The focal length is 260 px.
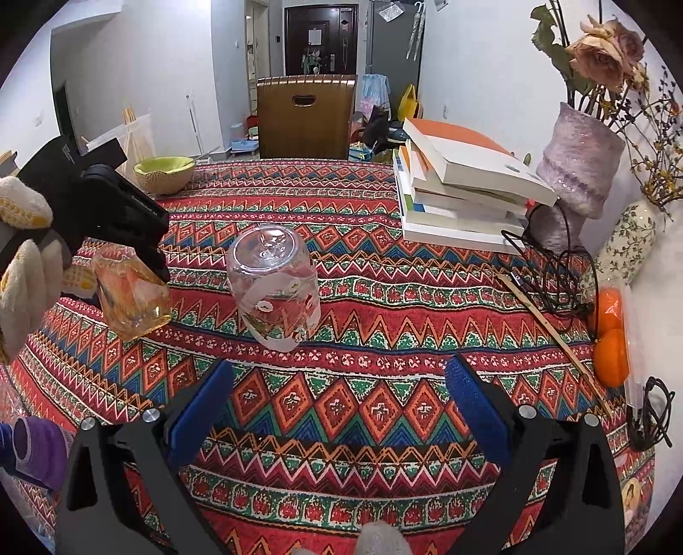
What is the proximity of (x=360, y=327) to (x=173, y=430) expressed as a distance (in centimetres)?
19.4

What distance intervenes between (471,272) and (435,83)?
2042mm

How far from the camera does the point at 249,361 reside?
21.6 centimetres

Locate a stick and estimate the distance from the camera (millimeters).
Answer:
[556, 337], 219 millimeters

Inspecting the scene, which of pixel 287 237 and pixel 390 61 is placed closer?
pixel 287 237

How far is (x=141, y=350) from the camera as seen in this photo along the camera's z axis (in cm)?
21.2

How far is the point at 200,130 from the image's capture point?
2144 mm

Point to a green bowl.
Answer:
[164, 170]

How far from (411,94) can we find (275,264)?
2739 mm

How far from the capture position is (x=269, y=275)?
162 mm

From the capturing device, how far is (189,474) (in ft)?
0.461

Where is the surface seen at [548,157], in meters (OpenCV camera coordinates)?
(0.319, -0.192, 0.272)

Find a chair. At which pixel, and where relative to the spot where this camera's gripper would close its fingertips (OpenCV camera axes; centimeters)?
(305, 115), offset (-13.3, -67.2, 71.7)

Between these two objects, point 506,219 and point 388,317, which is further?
point 506,219

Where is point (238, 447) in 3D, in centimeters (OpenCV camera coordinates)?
(-7.8, 12.7, 16.3)

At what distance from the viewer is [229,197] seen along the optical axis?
40.8 cm

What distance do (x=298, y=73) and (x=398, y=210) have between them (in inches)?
179.75

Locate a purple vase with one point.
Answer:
(576, 170)

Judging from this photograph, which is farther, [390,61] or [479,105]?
[390,61]

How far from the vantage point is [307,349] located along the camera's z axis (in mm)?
225

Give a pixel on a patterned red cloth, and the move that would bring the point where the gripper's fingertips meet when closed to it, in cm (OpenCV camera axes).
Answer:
(383, 341), offset (3.9, 1.7, 10.4)

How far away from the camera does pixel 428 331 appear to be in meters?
0.238
